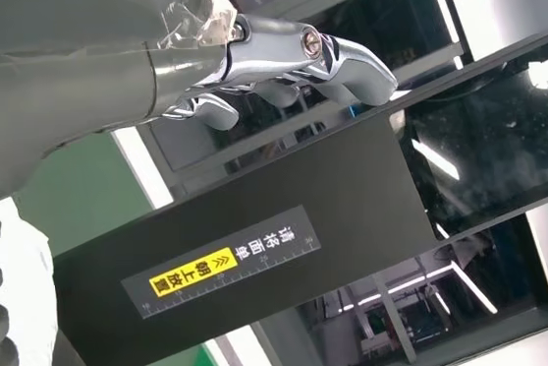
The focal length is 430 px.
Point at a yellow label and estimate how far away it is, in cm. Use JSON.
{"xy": [200, 270], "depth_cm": 42.6}
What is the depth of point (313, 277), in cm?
42.5
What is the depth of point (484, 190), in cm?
39.2
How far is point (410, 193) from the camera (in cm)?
39.3
